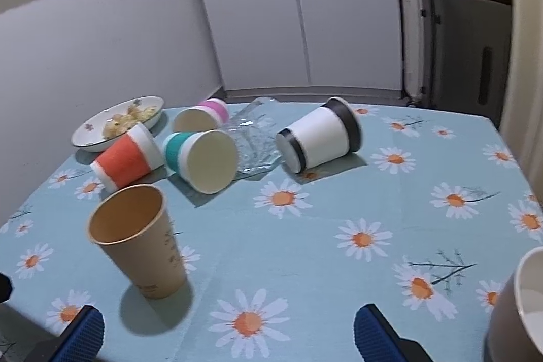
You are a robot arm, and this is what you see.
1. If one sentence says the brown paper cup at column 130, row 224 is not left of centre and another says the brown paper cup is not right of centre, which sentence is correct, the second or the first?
the second
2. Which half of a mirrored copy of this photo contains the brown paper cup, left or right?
right
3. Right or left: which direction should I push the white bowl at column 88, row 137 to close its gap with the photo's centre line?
right
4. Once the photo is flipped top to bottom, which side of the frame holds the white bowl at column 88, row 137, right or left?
left
